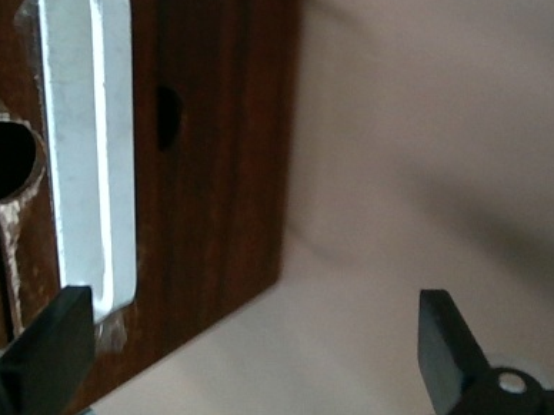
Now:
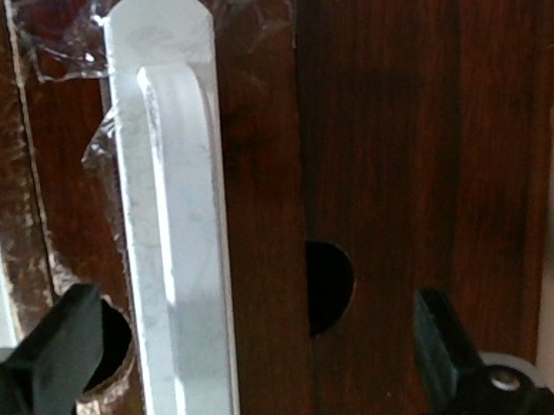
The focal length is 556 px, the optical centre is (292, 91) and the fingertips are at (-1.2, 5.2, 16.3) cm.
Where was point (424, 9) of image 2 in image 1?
out of view
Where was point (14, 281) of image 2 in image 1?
out of view
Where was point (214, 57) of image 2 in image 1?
out of view
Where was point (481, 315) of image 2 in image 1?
[257, 140]
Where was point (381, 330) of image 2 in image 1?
[199, 148]
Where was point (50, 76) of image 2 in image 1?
out of view
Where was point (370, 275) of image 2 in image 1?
[194, 110]
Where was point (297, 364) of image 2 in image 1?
[150, 170]
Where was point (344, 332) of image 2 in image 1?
[177, 150]
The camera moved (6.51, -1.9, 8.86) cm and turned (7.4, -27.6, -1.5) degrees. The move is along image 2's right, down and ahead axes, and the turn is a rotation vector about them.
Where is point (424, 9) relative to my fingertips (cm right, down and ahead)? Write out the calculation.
Match in image 1: out of view, so can't triangulate
Estimated depth ~ 19.5 cm
Right of the camera = (x - centre x) * depth / focal length = (424 - 292) * 19.5 / 556 = 4.6 cm
Down from the camera = (y - centre y) * depth / focal length = (9 - 91) * 19.5 / 556 = -2.9 cm
Offset = (right, down, depth) - fingertips = (4.6, -2.9, 19.5) - (-1.2, 5.2, 16.3) = (5.8, -8.1, 3.2) cm
Between the fingers? no
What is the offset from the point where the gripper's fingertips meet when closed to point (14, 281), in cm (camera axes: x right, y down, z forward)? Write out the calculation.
Match in image 1: out of view, so can't triangulate
Estimated depth ~ 17.2 cm
Right of the camera = (x - centre x) * depth / focal length = (14 - 292) * 17.2 / 556 = -8.6 cm
Down from the camera = (y - centre y) * depth / focal length = (281 - 91) * 17.2 / 556 = 5.9 cm
Offset = (right, down, depth) - fingertips = (-8.6, 5.9, 17.2) - (-1.2, 5.2, 16.3) = (-7.4, 0.7, 0.9) cm
Between the fingers? no
